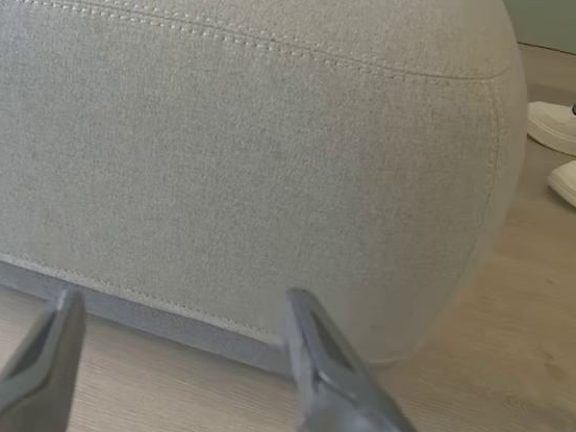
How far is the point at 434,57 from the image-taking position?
320mm

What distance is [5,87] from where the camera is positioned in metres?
0.327

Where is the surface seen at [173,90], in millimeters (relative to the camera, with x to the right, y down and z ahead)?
(-71, -78, 313)

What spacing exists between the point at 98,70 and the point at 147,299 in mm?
192

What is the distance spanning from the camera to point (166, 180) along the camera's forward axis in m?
0.340

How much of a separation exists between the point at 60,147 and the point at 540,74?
135.7 centimetres

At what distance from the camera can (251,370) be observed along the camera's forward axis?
1.723 ft

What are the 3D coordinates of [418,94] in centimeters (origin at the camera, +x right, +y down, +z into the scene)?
(7.2, -6.9, 31.3)

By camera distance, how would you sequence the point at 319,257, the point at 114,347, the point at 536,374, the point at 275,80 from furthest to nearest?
the point at 536,374 > the point at 114,347 > the point at 319,257 > the point at 275,80

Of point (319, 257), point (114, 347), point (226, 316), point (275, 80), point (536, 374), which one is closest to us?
point (275, 80)

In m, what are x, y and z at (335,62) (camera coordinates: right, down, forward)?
(0.026, -0.088, 0.308)

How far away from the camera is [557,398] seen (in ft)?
1.968

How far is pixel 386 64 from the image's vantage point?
0.312 metres

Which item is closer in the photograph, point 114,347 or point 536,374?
point 114,347

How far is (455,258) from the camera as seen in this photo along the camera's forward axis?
0.368 m

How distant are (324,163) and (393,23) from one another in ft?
0.304

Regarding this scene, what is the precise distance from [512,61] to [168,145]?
9.15 inches

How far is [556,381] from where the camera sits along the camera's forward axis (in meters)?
0.620

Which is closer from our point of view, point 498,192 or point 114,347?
point 498,192

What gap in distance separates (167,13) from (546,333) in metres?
0.602

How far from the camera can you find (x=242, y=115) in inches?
12.34

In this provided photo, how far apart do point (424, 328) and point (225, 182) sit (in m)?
0.198
